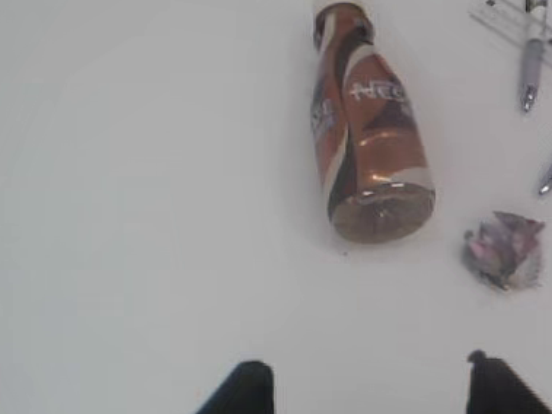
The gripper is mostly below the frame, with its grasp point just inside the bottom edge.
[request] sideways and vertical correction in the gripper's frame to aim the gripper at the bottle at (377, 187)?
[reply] Right by 0.006 m, down by 0.036 m
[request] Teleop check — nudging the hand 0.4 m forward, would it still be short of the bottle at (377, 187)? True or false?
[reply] False
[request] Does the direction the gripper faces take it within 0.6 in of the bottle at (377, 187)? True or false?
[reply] False
